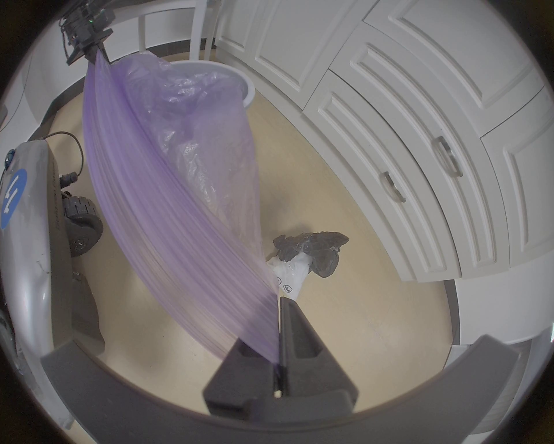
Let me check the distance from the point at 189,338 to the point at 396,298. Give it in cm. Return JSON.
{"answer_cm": 80.5}
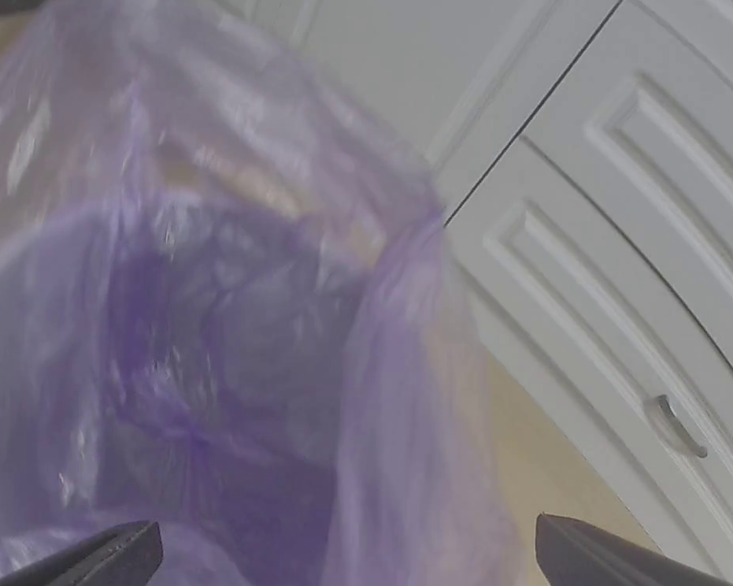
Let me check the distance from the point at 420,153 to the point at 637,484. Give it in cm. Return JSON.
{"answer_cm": 56.5}
